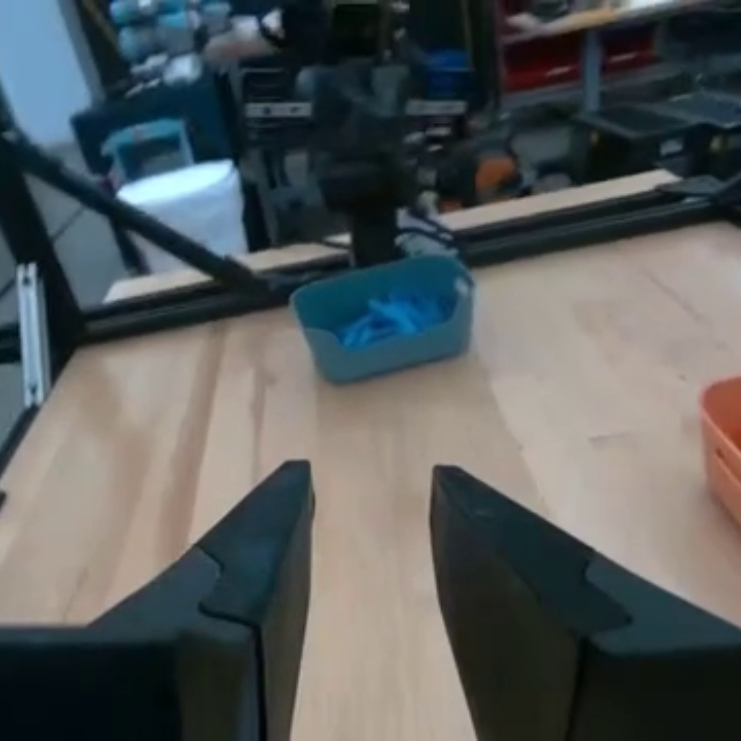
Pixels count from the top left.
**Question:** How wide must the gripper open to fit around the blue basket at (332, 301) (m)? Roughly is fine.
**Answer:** Probably around 0.14 meters.

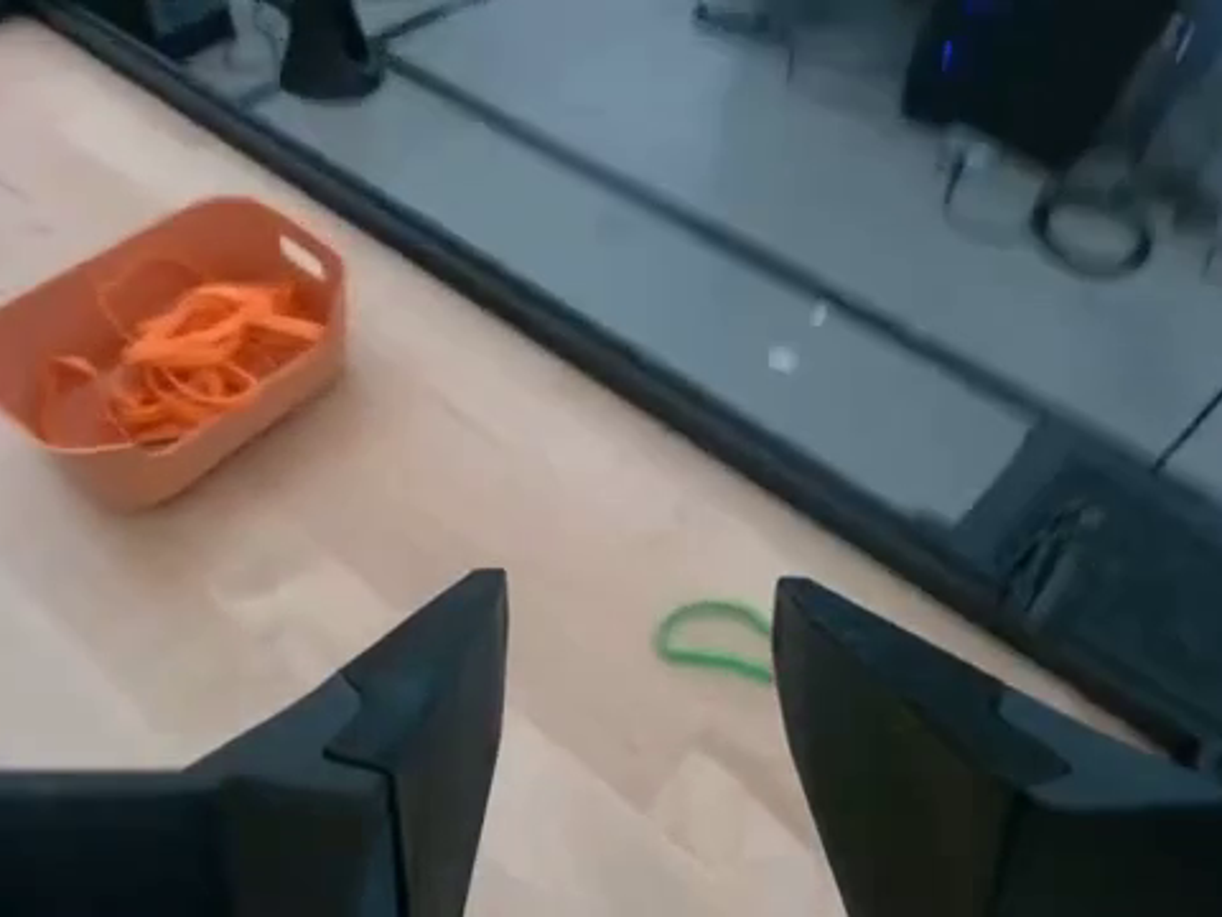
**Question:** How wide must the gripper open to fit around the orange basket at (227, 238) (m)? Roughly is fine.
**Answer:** Probably around 0.16 meters.

